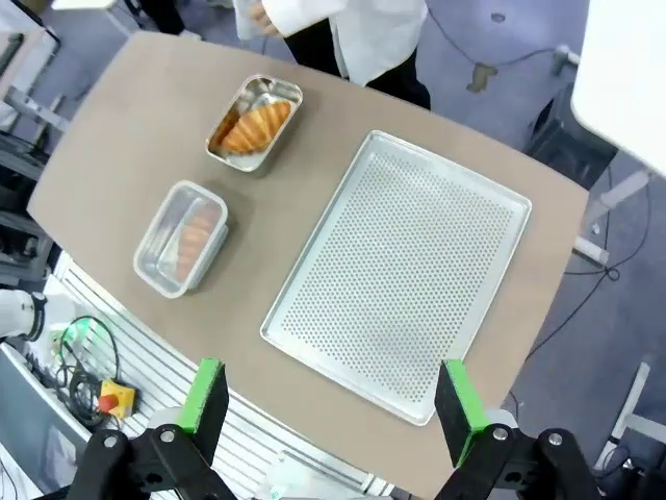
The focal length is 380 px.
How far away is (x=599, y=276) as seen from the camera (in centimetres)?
132.7

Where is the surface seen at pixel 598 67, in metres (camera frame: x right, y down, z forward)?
(0.577, -0.413, 0.598)

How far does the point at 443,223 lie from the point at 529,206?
0.152m

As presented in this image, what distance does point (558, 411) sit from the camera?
1.265 meters

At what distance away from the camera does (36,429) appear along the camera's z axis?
0.764 metres

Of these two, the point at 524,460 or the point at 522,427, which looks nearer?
the point at 524,460

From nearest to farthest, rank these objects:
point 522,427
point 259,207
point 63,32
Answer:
point 259,207 < point 522,427 < point 63,32

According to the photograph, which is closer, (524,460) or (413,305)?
(524,460)

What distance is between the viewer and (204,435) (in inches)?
3.94

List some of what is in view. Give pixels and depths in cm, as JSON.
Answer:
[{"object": "tray", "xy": [394, 277], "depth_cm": 59.6}]

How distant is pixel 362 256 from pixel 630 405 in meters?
1.499

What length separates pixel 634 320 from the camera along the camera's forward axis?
1.261 m

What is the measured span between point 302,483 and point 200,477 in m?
0.706

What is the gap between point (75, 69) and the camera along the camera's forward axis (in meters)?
2.171

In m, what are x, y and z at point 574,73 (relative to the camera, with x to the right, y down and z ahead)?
(1.235, -0.940, 1.485)

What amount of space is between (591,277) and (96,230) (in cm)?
173.8

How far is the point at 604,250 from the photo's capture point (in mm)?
1339

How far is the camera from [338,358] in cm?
58.7
